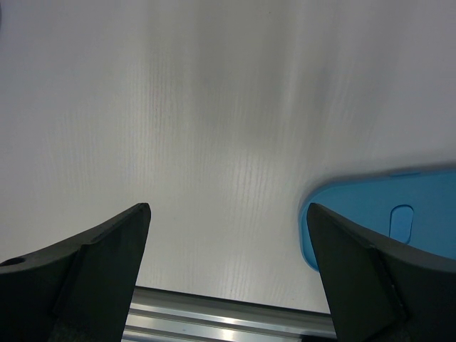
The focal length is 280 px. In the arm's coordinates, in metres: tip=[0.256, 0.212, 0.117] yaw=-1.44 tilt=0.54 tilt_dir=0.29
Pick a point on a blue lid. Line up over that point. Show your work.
Blue lid: pixel (409, 208)
Going straight down, the gripper lands at: (240, 155)
Gap right in the image: about 0.153 m
Gap up in the image: about -0.046 m
Image right, in the arm's axes = (cos(yaw), sin(yaw)) = (cos(-1.44), sin(-1.44)) = (0.130, -0.991)
Image up, in the arm's axes = (-sin(yaw), cos(yaw)) = (0.991, 0.130)
Move = gap right * image right + gap up * image up = 0.153 * (0.130, -0.991) + (-0.046) * (0.991, 0.130) = (-0.026, -0.158) m
Target = tip + move = (0.256, 0.212) + (-0.026, -0.158) = (0.230, 0.054) m
Length of the move = sqrt((-0.026)^2 + (-0.158)^2) = 0.160 m
Lined up already (within 0.02 m)? 0.160 >= 0.02, so no
